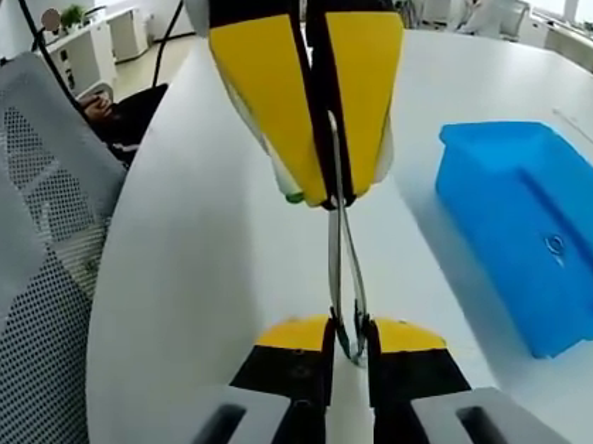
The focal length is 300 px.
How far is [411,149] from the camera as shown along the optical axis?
0.827ft

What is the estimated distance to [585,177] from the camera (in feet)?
0.490

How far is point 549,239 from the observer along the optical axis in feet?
0.538

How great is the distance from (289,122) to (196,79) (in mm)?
418

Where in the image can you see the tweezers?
(340, 249)

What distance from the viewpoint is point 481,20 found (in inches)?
58.00

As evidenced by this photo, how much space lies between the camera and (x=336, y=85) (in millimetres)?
63

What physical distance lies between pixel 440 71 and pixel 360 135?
0.449 meters

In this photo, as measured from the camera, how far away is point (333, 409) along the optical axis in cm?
12.3

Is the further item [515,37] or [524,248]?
[515,37]

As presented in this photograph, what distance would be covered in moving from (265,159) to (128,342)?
7.12 inches

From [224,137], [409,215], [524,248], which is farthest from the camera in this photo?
[224,137]

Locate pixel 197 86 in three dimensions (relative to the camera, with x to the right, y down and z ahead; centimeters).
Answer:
(-14.9, -18.5, 38.1)

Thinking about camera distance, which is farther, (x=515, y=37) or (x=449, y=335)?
(x=515, y=37)

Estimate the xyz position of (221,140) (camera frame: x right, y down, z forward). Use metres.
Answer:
(-0.075, -0.076, 0.278)

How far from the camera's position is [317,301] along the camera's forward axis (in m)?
0.163

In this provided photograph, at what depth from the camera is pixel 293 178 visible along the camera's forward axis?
2.51 inches

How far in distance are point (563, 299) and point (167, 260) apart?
0.747ft
